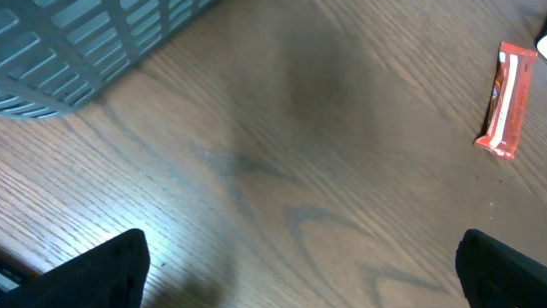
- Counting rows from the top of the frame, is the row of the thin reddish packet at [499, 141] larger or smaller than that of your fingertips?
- smaller
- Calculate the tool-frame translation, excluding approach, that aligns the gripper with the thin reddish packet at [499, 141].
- right 27.1 centimetres and down 13.2 centimetres
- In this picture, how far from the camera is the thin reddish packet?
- ~43.9 centimetres
